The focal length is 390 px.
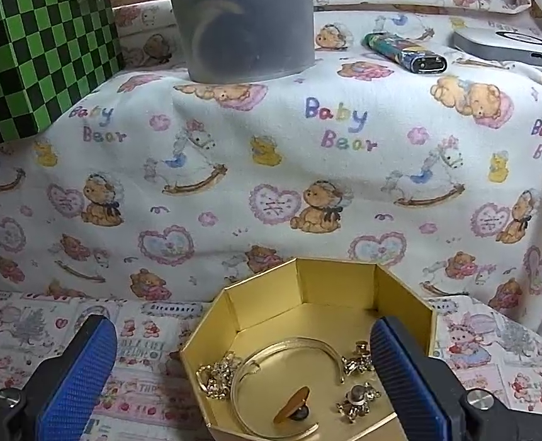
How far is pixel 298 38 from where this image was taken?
192 mm

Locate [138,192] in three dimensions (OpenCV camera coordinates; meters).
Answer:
(-0.078, -0.016, 0.218)

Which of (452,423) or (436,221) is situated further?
(436,221)

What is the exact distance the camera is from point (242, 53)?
18.6 centimetres

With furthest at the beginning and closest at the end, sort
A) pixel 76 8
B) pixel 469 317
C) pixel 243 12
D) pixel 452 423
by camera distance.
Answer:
pixel 469 317 > pixel 76 8 > pixel 243 12 > pixel 452 423

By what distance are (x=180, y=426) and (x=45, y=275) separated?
0.17m

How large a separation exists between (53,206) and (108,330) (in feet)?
0.52

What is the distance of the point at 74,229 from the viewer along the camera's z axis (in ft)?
0.77

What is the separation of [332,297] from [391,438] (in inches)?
4.27

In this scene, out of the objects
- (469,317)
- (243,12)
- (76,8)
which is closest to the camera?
(243,12)

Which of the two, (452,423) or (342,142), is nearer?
(452,423)

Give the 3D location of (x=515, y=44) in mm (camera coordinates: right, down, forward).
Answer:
(157, -109, 190)

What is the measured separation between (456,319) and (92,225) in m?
0.25

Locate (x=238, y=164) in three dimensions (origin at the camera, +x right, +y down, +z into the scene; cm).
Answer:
(-1.7, -3.0, 20.5)

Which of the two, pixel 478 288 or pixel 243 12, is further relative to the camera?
pixel 478 288

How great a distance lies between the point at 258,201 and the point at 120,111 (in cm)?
9.2

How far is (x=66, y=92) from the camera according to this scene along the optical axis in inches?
7.81

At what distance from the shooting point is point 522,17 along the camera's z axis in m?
0.24

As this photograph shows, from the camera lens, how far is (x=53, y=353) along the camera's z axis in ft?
0.74

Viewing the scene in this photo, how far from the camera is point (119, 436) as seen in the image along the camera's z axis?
0.17 metres

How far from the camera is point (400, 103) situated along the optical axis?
17.6 cm

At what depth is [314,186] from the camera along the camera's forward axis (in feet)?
0.69

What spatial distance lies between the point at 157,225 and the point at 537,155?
0.773ft
